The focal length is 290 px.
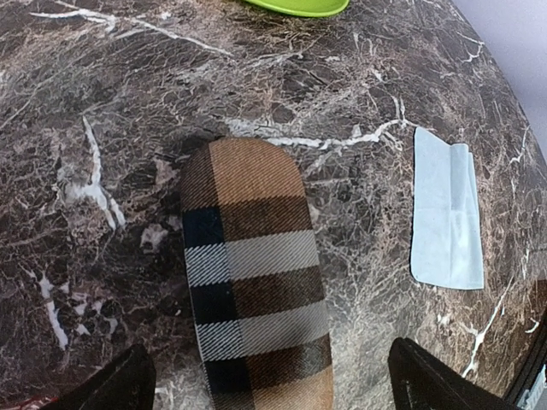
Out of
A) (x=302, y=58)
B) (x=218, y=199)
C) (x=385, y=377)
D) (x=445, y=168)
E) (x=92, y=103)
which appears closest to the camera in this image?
(x=218, y=199)

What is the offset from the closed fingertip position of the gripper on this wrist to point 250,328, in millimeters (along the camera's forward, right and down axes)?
(22, -9, -3)

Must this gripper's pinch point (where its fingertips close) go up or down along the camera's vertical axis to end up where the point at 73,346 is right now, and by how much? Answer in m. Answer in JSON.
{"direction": "down", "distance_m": 0.018}

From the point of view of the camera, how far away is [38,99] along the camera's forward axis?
0.136 m

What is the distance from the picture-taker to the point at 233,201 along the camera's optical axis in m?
0.126

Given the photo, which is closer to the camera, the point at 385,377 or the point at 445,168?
the point at 385,377

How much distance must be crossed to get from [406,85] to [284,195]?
0.200 m

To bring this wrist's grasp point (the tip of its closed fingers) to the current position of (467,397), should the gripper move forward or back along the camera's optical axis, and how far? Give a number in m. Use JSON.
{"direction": "back", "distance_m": 0.042}

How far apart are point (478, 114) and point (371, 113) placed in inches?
7.78

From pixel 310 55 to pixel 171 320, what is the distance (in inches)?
8.24

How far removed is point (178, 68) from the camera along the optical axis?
0.170 metres

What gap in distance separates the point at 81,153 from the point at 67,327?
0.309 ft

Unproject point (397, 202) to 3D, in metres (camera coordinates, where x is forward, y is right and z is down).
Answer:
(0.203, 0.097, -0.003)

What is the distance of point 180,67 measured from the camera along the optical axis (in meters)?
0.171

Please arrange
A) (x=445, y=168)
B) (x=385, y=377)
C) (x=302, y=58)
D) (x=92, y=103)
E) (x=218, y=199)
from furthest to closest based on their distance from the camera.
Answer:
(x=445, y=168) > (x=302, y=58) > (x=385, y=377) > (x=92, y=103) > (x=218, y=199)

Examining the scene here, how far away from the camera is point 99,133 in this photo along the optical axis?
0.477 ft

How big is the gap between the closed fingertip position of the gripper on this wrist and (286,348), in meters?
0.024

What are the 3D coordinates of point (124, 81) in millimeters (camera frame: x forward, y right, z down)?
(157, -88, -77)

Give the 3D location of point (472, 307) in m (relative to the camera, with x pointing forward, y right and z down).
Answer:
(0.211, 0.187, 0.092)

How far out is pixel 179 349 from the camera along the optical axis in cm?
13.5

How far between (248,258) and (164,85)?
120 mm

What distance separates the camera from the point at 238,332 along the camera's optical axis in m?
0.114

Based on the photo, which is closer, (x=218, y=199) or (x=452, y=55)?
(x=218, y=199)

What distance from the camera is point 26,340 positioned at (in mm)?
107

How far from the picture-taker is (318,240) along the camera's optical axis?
0.573 feet

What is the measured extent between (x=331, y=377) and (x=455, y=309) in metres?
0.150

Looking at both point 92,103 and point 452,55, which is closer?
point 92,103
